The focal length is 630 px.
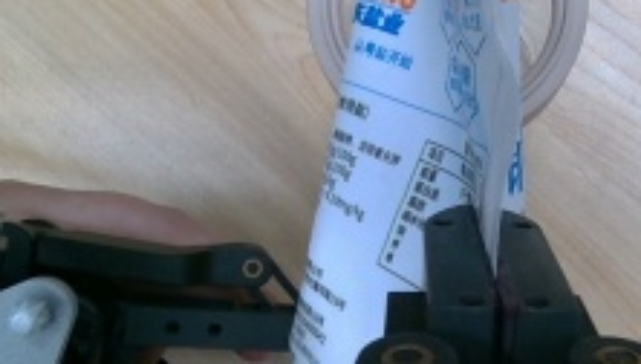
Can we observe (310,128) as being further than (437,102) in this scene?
Yes

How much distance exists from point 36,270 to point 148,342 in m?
0.030

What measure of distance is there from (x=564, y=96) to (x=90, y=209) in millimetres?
185

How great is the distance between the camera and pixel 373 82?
137mm

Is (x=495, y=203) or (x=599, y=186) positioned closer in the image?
(x=495, y=203)

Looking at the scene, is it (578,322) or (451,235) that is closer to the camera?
(578,322)

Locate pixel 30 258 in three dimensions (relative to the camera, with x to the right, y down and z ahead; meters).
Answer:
(-0.064, 0.018, 0.153)

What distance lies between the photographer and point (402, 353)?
0.240ft

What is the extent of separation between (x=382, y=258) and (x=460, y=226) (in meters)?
0.032

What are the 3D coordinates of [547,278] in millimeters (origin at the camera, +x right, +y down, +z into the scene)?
(31, 13, 83)

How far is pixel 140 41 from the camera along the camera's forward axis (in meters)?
0.298

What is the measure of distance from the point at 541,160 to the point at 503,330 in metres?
0.194

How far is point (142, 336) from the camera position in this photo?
0.519ft

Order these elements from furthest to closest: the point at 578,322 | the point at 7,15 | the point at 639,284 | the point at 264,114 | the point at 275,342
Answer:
the point at 7,15, the point at 264,114, the point at 639,284, the point at 275,342, the point at 578,322

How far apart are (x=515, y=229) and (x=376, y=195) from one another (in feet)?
0.130

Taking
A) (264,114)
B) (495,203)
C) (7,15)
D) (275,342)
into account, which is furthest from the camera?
(7,15)

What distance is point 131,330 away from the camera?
15.8 centimetres

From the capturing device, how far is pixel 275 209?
279 mm

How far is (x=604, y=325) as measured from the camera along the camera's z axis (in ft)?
0.804

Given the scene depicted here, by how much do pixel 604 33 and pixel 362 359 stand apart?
23.4 centimetres

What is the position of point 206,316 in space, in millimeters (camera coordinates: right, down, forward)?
(-28, 34, 160)

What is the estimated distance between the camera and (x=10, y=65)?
1.015 feet

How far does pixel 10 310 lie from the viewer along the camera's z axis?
0.109 metres
